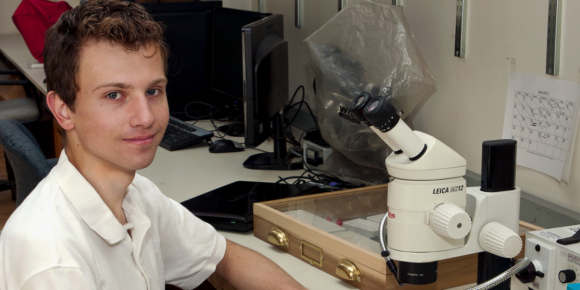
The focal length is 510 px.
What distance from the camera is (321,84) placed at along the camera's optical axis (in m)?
1.58

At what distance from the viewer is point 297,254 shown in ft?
3.66

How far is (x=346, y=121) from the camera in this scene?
1489 mm

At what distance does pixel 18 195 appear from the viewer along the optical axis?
1.73m

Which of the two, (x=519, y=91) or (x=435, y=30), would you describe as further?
(x=435, y=30)

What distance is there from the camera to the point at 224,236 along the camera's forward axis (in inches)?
49.6

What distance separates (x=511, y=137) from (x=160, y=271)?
895mm

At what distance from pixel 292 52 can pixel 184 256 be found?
54.8 inches

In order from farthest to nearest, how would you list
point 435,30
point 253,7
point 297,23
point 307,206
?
point 253,7 → point 297,23 → point 435,30 → point 307,206

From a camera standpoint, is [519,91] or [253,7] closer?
[519,91]

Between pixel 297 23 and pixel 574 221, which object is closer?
pixel 574 221

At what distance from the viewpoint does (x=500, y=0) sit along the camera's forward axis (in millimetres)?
1245

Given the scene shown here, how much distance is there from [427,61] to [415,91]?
156mm

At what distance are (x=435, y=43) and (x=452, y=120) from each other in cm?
23

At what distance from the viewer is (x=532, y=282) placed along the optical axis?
84cm

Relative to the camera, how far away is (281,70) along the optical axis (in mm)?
1851

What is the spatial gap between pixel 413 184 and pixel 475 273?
331mm

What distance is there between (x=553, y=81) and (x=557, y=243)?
483mm

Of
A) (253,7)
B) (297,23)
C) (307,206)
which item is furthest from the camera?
(253,7)

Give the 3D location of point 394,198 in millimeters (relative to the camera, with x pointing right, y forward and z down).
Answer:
(165, 803, 85)

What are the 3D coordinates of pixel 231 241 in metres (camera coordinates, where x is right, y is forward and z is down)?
(-0.13, 1.17, 0.22)

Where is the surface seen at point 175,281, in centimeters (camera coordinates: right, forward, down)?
(-25, 111, 30)

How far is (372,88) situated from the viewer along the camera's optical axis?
145cm
